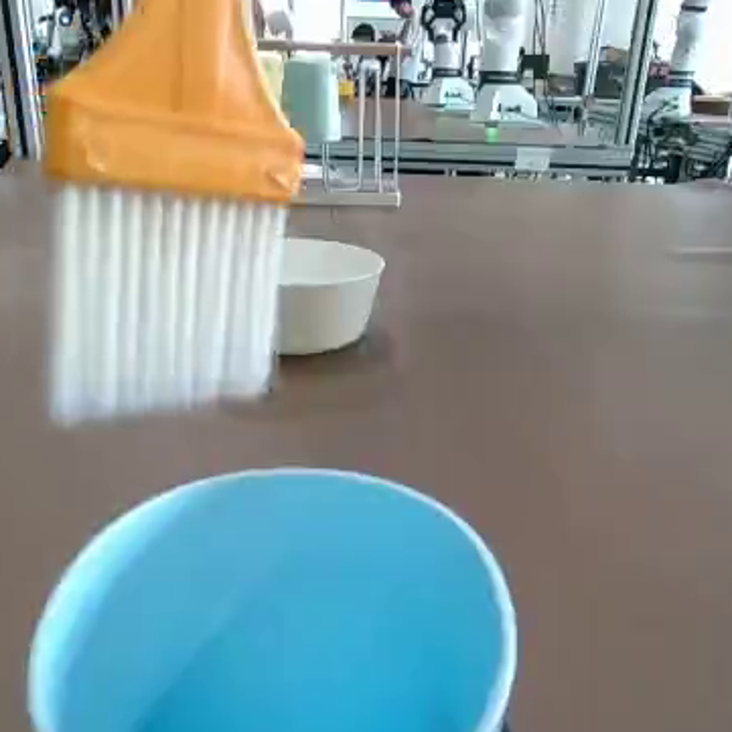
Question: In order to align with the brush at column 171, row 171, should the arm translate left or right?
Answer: left

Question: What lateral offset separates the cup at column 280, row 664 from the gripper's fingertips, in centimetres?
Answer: 0.4 cm left

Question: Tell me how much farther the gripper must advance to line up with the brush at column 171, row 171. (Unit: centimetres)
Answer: 2.9 cm

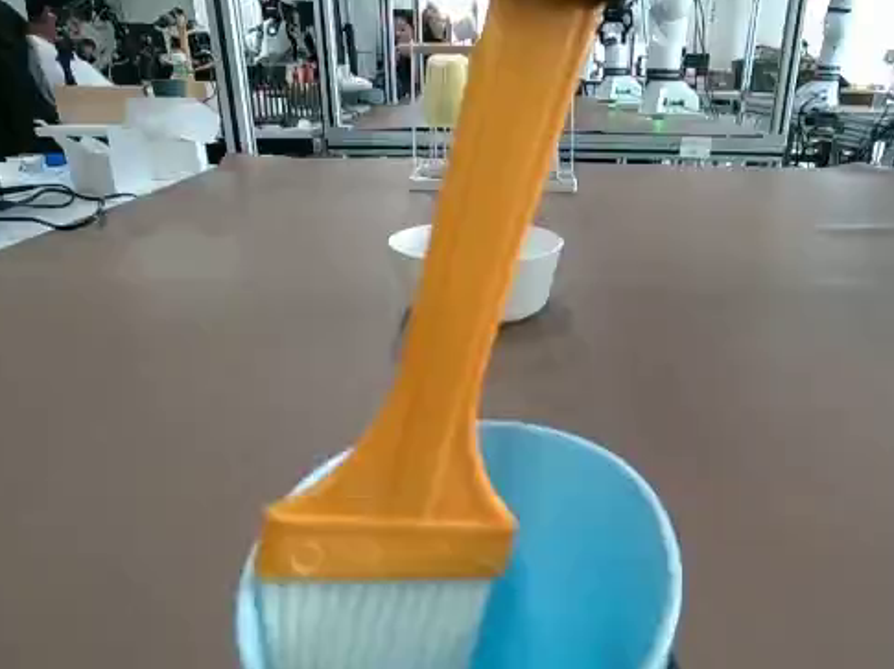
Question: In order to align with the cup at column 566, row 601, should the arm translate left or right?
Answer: right

